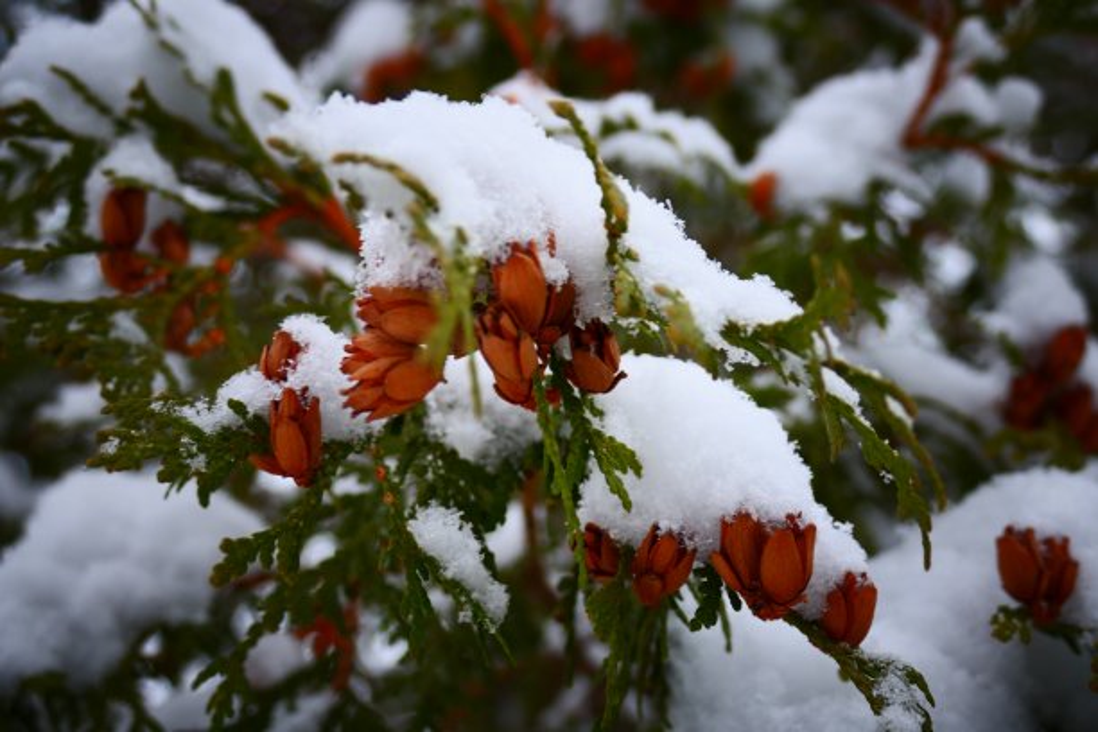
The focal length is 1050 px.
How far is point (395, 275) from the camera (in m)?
0.121
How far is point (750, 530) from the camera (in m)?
0.134
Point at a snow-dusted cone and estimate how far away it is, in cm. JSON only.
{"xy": [533, 296], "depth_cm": 11.9}
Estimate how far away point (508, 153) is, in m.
0.130
